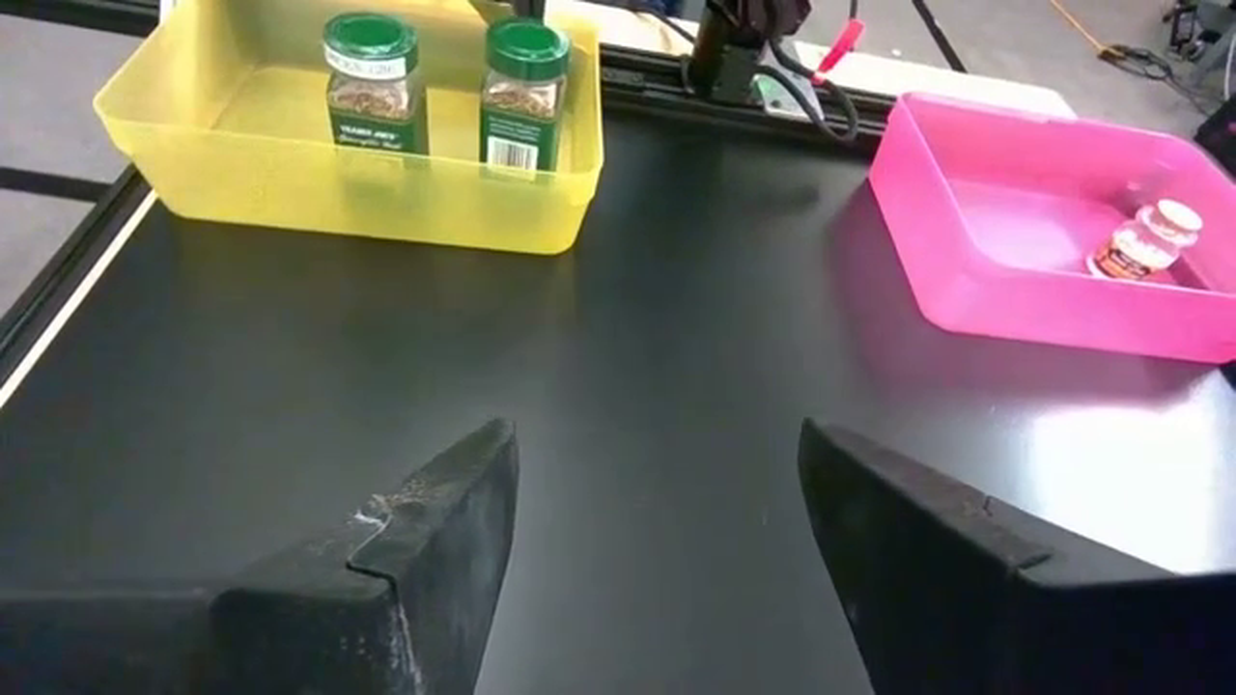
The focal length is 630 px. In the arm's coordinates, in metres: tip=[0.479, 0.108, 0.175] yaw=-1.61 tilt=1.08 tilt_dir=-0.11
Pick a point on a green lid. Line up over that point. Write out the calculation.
Green lid: at (526, 47)
Going straight down, the gripper lands at: (573, 691)
Offset right in the image ≈ -0.050 m
Offset up in the image ≈ 0.270 m
Image right, in the arm's axes = (cos(yaw), sin(yaw)) = (cos(-1.61), sin(-1.61)) = (-0.039, -0.999)
Image up, in the arm's axes = (-sin(yaw), cos(yaw)) = (0.999, -0.039)
Move = offset right × image right + offset up × image up = -0.050 × (-0.039, -0.999) + 0.270 × (0.999, -0.039) = (0.272, 0.039) m
Target = tip + move = (0.479, 0.108) + (0.272, 0.039) = (0.751, 0.147) m
Length of the move = √(0.272² + 0.039²) = 0.275 m
Lined up already (within 0.02 m)? 0.275 ≥ 0.02, so no
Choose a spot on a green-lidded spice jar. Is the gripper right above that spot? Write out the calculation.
Green-lidded spice jar: at (375, 87)
Going straight down, the gripper lands at: (573, 691)
Offset right in the image ≈ -0.119 m
Offset up in the image ≈ 0.238 m
Image right, in the arm's axes = (cos(yaw), sin(yaw)) = (cos(-1.61), sin(-1.61)) = (-0.039, -0.999)
Image up, in the arm's axes = (-sin(yaw), cos(yaw)) = (0.999, -0.039)
Move = offset right × image right + offset up × image up = -0.119 × (-0.039, -0.999) + 0.238 × (0.999, -0.039) = (0.242, 0.110) m
Target = tip + move = (0.479, 0.108) + (0.242, 0.110) = (0.721, 0.218) m
Length of the move = √(0.242² + 0.110²) = 0.266 m
Lined up (within 0.02 m)? 0.266 ≥ 0.02, so no
